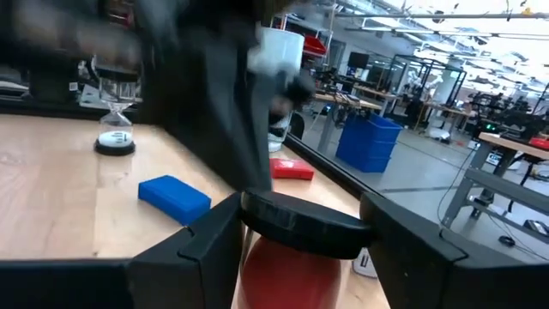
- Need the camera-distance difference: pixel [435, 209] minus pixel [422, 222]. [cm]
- 250.0 centimetres
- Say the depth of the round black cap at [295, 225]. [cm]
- 7.9 centimetres
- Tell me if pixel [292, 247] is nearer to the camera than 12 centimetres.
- Yep
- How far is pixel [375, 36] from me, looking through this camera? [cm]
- 503.4 centimetres
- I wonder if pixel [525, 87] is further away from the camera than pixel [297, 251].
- Yep
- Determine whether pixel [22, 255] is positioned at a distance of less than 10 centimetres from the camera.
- Nope
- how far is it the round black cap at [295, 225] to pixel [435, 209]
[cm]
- 294.5 centimetres
